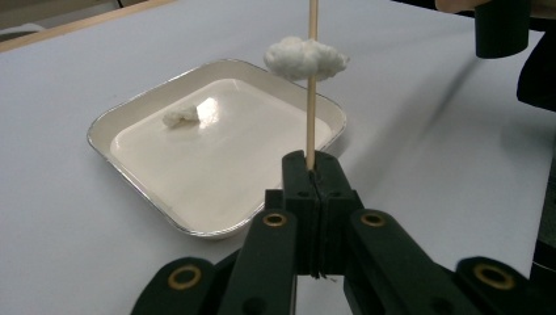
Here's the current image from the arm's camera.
Which sits closer to the camera, the spot at pixel (236, 193) or the white tray at pixel (130, 112), in this frame?
=> The spot at pixel (236, 193)
So how far away from us is the spot at pixel (105, 84) in this picture?
=> 278 mm
Depth estimate for the spot at pixel (223, 129), please.
=> 230 mm
